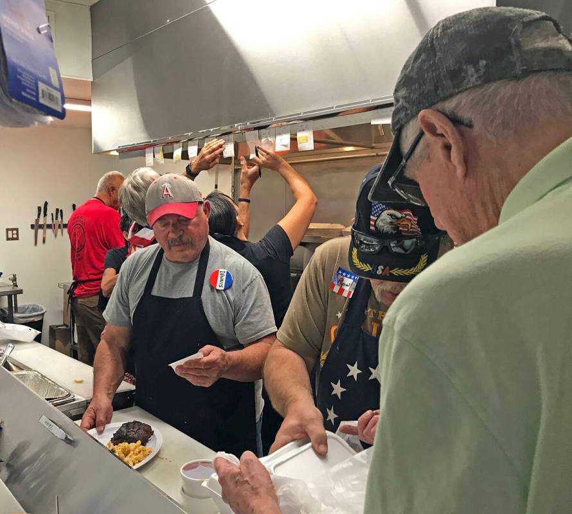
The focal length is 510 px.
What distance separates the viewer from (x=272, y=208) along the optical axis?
4.17 metres

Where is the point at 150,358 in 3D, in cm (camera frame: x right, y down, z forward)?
(-55, 41, 205)

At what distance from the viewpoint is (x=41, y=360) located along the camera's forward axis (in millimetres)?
2568

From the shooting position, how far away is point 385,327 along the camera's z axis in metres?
0.49

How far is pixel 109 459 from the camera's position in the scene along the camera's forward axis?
1.07 metres

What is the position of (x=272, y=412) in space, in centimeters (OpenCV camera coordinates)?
(-6, 72, 235)

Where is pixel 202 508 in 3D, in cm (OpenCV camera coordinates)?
(-21, 62, 126)

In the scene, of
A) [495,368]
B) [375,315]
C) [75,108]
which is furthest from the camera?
[75,108]

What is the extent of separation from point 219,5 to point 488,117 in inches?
93.8

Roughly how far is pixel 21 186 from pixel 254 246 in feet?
15.7

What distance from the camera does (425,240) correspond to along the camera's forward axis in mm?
1299

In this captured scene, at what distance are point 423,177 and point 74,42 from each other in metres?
3.76

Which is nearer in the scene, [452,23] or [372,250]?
[452,23]

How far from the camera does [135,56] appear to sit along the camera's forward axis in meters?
3.19

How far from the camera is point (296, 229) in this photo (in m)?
2.68

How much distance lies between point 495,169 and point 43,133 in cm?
660

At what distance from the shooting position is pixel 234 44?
8.44ft

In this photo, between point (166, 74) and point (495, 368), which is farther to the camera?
point (166, 74)

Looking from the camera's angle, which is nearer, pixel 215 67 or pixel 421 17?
pixel 421 17

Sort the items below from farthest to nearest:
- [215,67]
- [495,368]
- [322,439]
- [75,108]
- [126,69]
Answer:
[75,108], [126,69], [215,67], [322,439], [495,368]

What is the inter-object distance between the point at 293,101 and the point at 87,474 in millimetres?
1773

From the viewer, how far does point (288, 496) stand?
962 mm

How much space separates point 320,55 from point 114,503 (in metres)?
1.90
